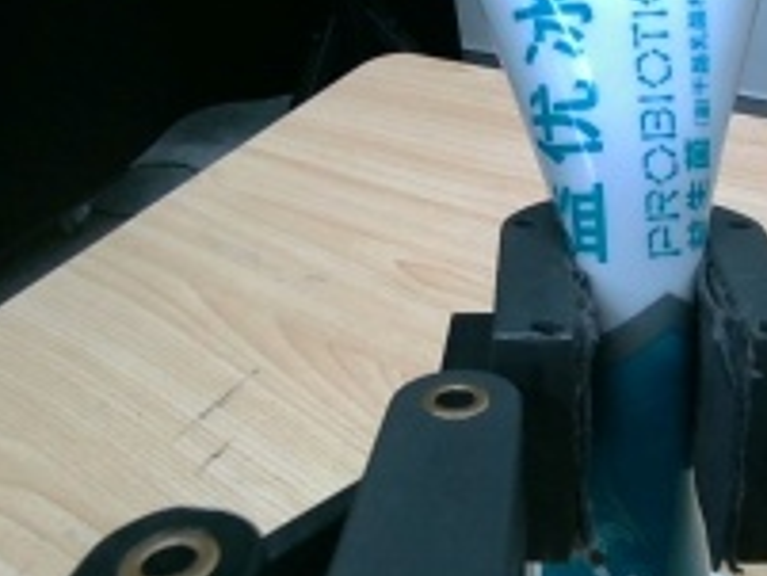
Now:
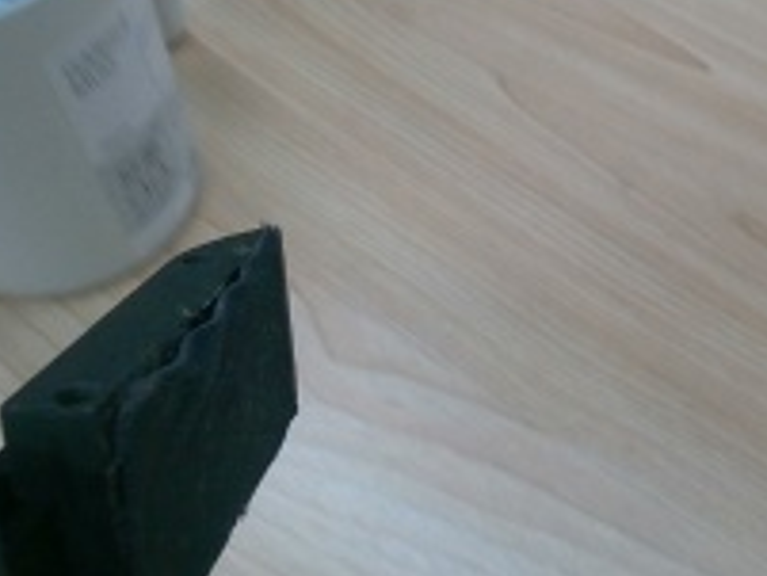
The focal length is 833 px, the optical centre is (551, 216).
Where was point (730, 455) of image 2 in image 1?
out of view
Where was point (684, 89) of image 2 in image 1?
out of view
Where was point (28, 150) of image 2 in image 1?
out of view
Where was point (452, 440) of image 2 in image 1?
out of view
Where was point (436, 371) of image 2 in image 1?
out of view
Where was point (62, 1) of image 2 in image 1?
out of view
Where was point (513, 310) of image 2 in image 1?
out of view
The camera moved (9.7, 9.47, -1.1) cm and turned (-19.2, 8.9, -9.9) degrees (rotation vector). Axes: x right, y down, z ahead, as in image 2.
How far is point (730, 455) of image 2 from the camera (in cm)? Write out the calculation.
Match in image 1: out of view, so can't triangulate
Depth by eye ≈ 21.6 cm
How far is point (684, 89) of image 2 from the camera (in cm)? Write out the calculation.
Match in image 1: out of view, so can't triangulate
Depth by eye ≈ 28.7 cm
